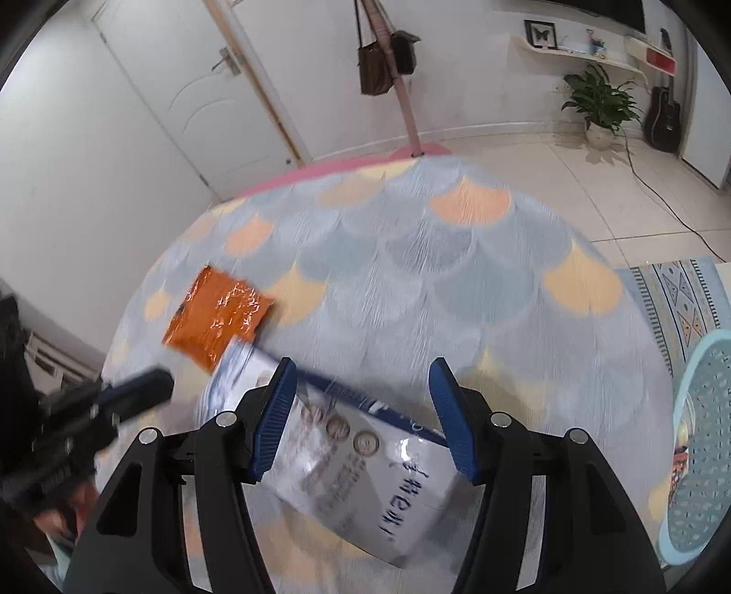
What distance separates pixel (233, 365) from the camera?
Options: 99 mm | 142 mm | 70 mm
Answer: 142 mm
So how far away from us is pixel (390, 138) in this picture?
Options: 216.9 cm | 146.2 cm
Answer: 146.2 cm
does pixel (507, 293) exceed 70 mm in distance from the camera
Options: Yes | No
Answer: Yes
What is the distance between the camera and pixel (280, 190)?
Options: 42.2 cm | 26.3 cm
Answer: 26.3 cm
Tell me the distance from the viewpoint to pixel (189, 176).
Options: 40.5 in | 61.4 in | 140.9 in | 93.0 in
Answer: 61.4 in
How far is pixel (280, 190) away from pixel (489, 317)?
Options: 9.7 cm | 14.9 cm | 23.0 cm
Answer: 23.0 cm
